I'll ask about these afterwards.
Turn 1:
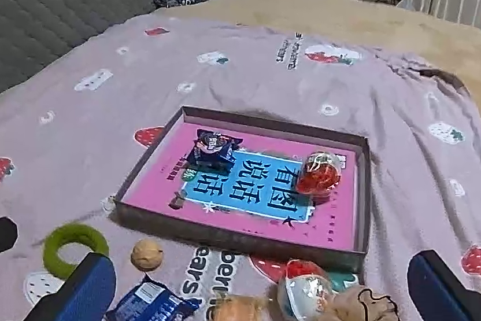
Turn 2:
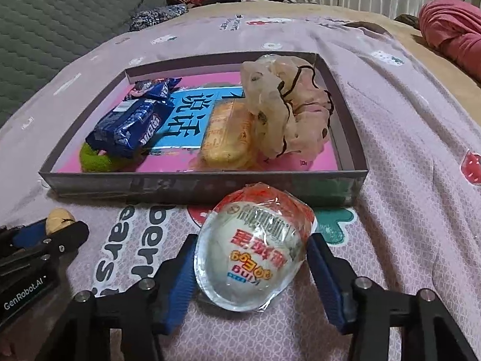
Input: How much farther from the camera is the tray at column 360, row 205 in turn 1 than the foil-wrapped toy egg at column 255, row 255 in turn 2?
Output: 357 millimetres
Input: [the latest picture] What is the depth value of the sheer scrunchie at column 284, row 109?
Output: 135 millimetres
